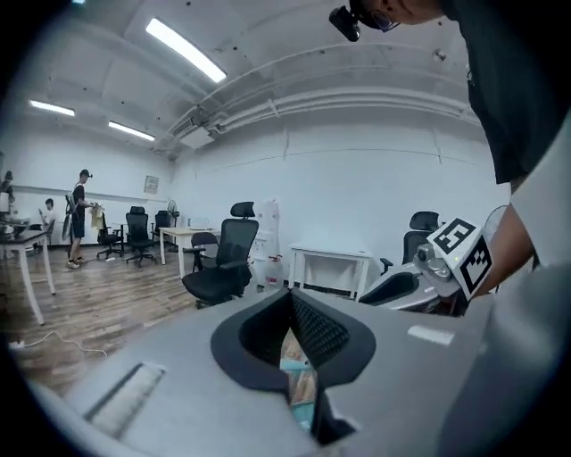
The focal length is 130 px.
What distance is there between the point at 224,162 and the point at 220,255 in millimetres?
2236

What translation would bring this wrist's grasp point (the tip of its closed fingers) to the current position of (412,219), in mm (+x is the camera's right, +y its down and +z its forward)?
(1188, -132, 907)

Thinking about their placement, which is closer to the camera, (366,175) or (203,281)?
(203,281)

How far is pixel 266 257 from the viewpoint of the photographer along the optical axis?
74.52 inches

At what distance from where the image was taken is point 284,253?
2.114 meters

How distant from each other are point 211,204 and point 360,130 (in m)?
3.167

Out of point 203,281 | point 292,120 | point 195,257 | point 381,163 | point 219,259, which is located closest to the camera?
point 203,281

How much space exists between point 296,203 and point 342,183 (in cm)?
73.1

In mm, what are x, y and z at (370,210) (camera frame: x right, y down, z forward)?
(1131, -234, 1664)

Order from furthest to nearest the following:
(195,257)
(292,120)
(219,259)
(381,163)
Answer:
(292,120) → (381,163) → (219,259) → (195,257)

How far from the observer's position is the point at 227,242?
1.382 metres

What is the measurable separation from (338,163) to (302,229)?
1.126 metres

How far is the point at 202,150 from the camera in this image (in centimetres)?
296.5

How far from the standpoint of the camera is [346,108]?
1.737m

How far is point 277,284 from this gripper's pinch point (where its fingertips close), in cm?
180.3

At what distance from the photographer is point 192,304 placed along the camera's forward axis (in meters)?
1.226

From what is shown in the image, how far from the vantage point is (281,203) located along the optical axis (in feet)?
6.978

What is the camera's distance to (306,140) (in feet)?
6.511

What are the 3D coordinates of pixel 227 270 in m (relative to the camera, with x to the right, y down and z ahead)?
(-0.431, 0.303, 0.883)

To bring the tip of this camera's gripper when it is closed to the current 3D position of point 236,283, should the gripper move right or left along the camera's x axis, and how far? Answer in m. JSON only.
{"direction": "left", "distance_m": 0.436}

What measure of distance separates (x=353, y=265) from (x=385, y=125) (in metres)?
2.229

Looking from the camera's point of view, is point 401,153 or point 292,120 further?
point 292,120

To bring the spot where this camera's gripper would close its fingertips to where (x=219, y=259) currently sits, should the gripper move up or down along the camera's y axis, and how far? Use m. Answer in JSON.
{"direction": "down", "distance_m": 0.294}

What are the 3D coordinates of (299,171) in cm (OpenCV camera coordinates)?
(18.0, -87.6, 202.5)

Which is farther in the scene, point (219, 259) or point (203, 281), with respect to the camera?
point (219, 259)

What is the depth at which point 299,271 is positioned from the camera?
1.974 m

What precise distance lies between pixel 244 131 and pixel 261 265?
8.992 feet
